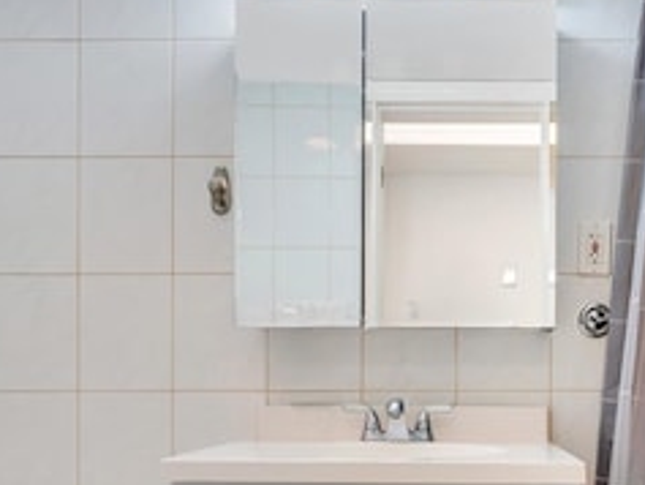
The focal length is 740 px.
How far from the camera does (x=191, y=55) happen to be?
1.83 metres

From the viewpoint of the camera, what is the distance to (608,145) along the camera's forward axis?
63.6 inches

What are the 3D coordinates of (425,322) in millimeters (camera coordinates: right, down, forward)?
(226, 173, 1558)

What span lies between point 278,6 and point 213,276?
1.92 ft

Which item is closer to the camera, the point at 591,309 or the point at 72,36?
the point at 591,309

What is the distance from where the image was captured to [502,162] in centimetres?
159

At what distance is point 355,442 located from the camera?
1567mm

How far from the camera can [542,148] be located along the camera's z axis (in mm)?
1571

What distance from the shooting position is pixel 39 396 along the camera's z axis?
1758 millimetres

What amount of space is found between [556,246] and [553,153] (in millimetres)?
194

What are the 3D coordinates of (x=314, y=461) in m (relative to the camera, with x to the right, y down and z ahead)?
(-0.01, 0.36, 1.21)

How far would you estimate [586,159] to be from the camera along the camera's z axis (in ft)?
5.32

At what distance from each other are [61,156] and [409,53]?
806 millimetres

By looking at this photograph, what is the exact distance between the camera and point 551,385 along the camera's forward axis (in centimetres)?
155

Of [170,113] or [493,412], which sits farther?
[170,113]

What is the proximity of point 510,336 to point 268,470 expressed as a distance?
0.66 metres

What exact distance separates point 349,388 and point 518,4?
0.89m

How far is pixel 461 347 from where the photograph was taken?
63.0 inches

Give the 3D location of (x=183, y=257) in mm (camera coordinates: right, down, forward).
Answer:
(-289, 47, 1757)

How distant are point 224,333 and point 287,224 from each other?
29cm
